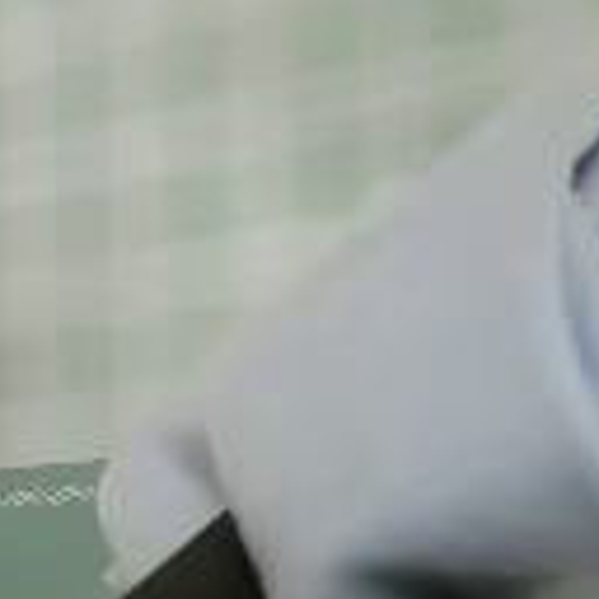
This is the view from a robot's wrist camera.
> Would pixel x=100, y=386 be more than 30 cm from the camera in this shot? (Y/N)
Y
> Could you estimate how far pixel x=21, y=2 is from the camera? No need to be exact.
68 cm
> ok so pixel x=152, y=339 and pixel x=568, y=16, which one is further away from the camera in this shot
pixel x=152, y=339
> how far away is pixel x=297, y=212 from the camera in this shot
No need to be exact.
59 cm
